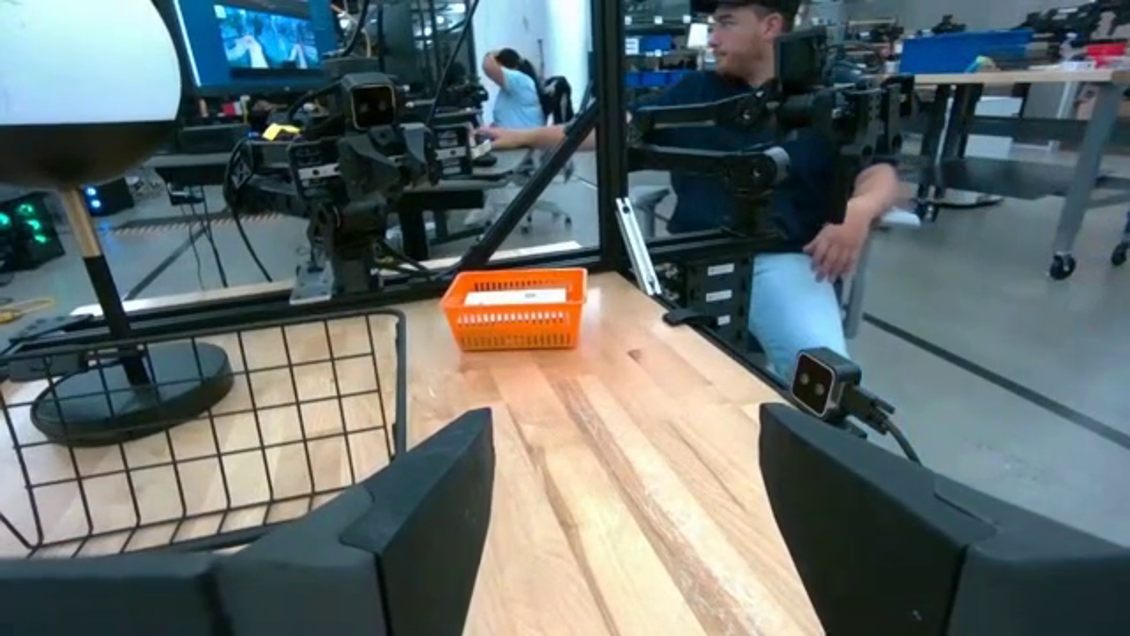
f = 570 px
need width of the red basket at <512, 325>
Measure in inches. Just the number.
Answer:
5.7
